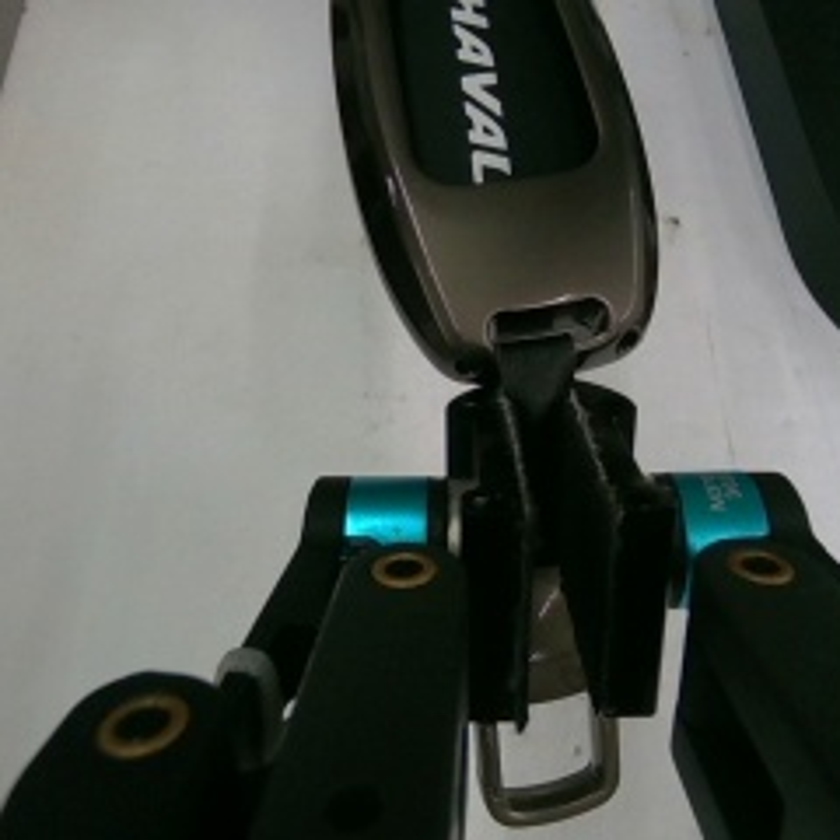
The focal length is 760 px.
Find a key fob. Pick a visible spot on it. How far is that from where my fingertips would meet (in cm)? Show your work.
Where the fingertips would meet: at (514, 463), depth ≈ 11.2 cm
Key fob: at (488, 117), depth ≈ 9.3 cm
Forward = object depth - fingertip depth = 9.3 - 11.2 = -1.9 cm
Right of the fingertips ≈ -0.5 cm
Down from the fingertips ≈ -4.4 cm
Distance = √(forward² + right² + down²) = √((-1.9)² + (-0.5)² + (-4.4)²) = 4.8 cm
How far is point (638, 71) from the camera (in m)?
0.328
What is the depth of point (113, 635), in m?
0.210
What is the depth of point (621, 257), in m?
0.090
